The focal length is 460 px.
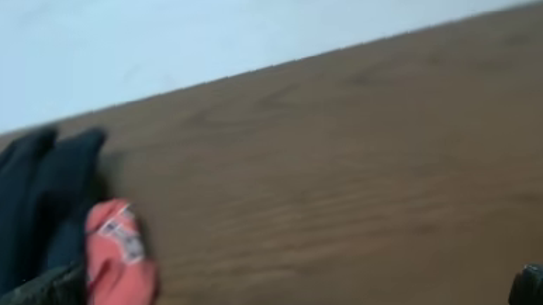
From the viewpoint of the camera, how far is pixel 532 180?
0.335 metres

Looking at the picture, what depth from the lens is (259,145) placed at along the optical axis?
0.456m

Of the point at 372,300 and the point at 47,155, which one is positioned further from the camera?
the point at 47,155

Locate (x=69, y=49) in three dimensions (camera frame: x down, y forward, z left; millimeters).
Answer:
(-126, 564, 245)

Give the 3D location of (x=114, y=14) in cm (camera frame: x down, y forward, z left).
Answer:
(-16.5, 55.0, 18.7)

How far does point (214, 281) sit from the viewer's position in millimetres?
323

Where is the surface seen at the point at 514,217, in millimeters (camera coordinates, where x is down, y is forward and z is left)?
(45, 310, -169)

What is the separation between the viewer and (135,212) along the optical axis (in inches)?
15.99

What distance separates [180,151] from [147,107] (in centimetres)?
13.4

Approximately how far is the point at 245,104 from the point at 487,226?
0.307m

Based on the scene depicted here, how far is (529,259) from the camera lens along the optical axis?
28.0 cm

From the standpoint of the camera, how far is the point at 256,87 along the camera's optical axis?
1.850 feet

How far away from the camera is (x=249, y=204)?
0.385 metres

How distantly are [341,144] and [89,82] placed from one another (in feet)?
1.134

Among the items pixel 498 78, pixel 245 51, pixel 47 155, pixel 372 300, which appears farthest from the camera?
pixel 245 51

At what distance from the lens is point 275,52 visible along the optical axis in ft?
1.964

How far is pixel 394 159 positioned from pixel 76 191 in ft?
0.830

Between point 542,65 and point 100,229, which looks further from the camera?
point 542,65

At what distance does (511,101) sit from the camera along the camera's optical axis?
427 mm

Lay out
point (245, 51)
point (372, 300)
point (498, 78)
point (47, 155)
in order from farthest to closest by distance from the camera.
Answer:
point (245, 51)
point (498, 78)
point (47, 155)
point (372, 300)

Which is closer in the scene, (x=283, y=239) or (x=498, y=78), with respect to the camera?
(x=283, y=239)

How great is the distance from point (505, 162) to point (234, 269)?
0.751 feet

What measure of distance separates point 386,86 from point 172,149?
242 mm
